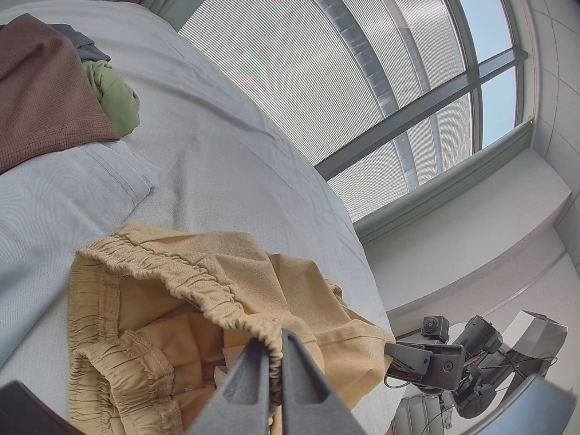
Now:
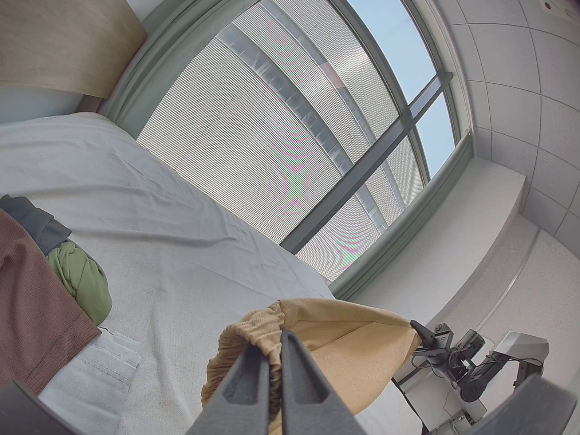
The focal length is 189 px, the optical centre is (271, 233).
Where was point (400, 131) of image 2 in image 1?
[463, 85]
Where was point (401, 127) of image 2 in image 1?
[465, 82]
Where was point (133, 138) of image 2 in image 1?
[175, 30]
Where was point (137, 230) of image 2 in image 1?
[177, 88]
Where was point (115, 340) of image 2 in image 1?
[132, 154]
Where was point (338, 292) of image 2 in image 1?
[359, 233]
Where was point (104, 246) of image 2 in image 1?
[140, 89]
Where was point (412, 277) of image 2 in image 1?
[435, 241]
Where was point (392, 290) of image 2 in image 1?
[412, 246]
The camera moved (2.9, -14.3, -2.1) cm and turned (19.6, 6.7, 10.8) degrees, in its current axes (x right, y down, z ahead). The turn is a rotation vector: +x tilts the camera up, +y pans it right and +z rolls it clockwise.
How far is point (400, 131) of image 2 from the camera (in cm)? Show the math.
Match in image 1: (463, 85)
Lens distortion: too large to triangulate
Depth ≈ 131.7 cm
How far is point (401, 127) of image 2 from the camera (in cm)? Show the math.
Match in image 1: (465, 82)
Lens distortion: too large to triangulate
Depth ≈ 132.7 cm
